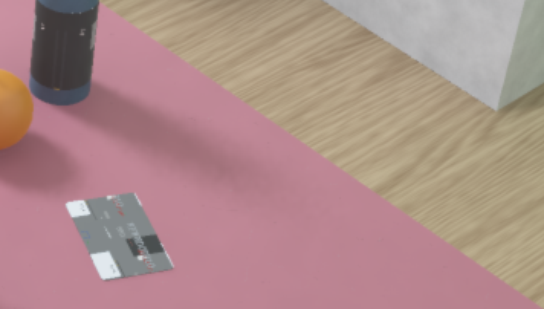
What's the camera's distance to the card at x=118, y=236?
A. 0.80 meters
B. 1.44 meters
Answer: B
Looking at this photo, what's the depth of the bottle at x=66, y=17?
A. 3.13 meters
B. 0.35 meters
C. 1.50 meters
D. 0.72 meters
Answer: C
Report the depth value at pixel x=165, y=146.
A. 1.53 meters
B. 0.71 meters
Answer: A
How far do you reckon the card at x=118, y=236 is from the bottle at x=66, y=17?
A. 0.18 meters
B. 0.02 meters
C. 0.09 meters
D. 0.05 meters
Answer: A
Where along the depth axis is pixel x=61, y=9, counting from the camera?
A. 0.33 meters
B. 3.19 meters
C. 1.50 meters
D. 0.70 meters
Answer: C
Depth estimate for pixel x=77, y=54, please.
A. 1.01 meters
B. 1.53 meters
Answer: B
